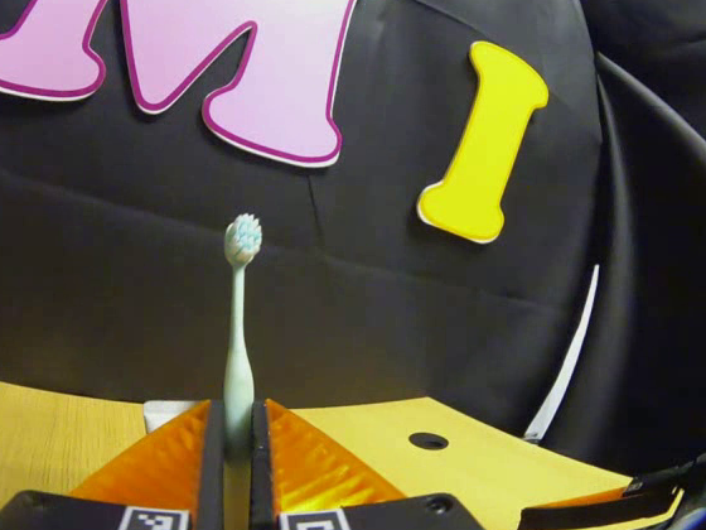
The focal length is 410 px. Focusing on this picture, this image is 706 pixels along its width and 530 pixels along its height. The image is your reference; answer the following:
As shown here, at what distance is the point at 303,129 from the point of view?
373 mm

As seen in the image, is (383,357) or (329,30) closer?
(329,30)

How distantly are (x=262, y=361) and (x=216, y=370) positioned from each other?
0.176ft

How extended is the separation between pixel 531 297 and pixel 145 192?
63.5 centimetres

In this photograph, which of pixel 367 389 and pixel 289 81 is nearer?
pixel 289 81

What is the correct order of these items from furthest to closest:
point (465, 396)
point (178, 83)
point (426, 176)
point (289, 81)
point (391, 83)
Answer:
point (465, 396) → point (426, 176) → point (391, 83) → point (289, 81) → point (178, 83)

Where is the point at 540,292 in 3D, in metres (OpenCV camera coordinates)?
(0.346, 0.062, 0.682)

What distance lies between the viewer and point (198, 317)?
0.381 metres

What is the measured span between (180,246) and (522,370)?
27.19 inches

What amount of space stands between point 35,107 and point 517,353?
2.683 feet

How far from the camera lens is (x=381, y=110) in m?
0.419

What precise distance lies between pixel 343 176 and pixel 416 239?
0.139 meters

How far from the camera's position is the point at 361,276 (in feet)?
1.512

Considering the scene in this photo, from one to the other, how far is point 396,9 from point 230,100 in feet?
0.856

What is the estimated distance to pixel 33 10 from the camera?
0.189 metres

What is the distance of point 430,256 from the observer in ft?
1.694

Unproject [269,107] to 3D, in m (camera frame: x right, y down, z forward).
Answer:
(-0.073, -0.167, 0.347)

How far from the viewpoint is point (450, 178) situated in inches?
19.69

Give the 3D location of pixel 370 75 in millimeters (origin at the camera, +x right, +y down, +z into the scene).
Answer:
(30, -233, 400)

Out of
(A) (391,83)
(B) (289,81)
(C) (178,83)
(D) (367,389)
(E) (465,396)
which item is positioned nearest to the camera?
(C) (178,83)

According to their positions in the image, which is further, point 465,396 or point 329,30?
point 465,396

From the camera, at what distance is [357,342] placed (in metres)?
0.493

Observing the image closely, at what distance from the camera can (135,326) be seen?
349mm
